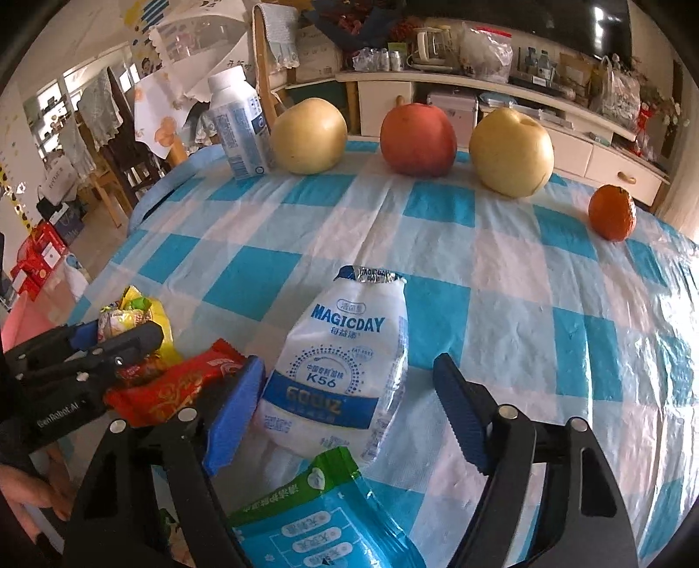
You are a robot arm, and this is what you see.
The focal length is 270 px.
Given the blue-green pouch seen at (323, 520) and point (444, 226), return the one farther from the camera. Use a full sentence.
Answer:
Between point (444, 226) and the blue-green pouch seen at (323, 520), the one that lies farther from the camera is point (444, 226).
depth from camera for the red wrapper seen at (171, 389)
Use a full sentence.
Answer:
In this image, the depth of the red wrapper seen at (171, 389) is roughly 9.7 cm.
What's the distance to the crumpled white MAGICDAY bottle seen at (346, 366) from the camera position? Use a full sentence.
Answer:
The z-distance from the camera to the crumpled white MAGICDAY bottle seen at (346, 366) is 10.4 cm.
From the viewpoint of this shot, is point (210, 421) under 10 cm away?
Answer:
Yes
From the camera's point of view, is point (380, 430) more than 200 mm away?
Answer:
No
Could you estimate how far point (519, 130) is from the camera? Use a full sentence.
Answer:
Measured from the camera, point (519, 130) is 15.4 cm away.
